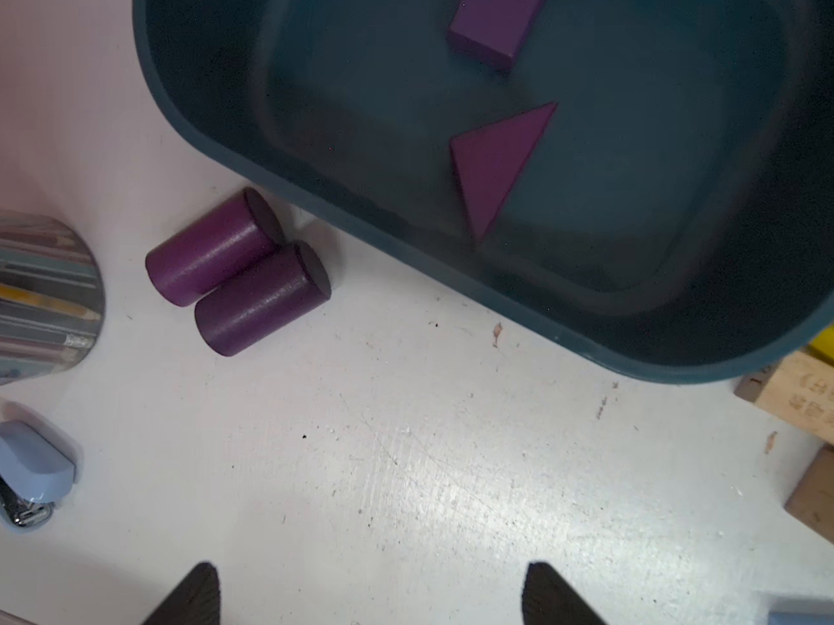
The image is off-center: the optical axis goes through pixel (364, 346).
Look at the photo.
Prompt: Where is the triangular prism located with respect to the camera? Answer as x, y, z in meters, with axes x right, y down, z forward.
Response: (0.046, -0.068, 0.163)

